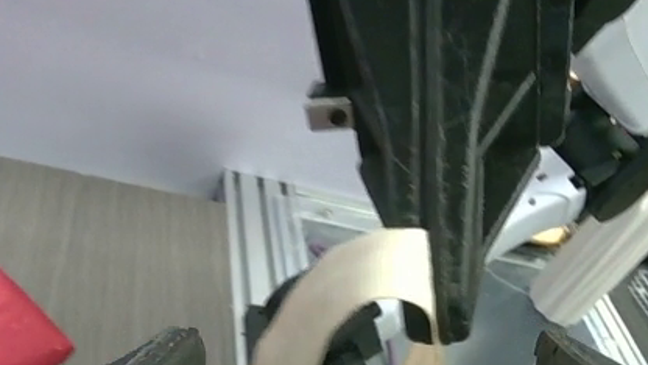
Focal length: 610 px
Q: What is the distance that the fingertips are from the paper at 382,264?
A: 42 millimeters from the fingertips.
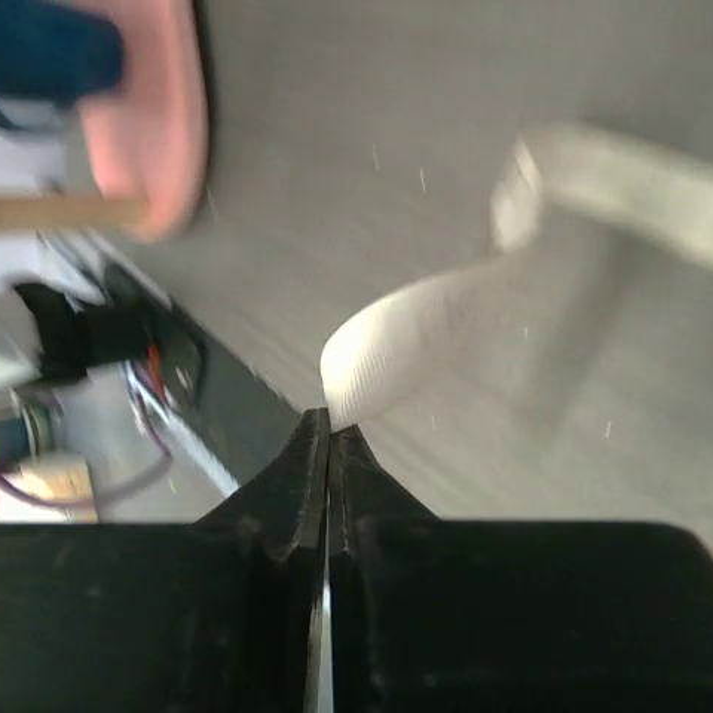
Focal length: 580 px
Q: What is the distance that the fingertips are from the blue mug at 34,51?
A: 375 millimeters from the fingertips.
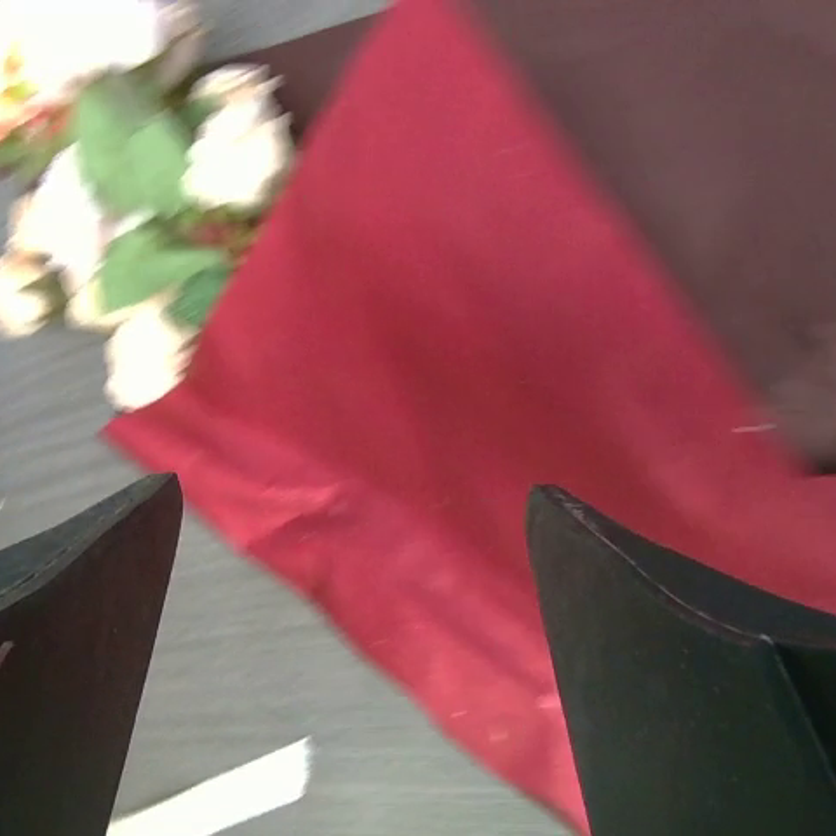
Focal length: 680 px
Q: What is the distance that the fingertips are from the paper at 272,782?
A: 272 millimeters from the fingertips.
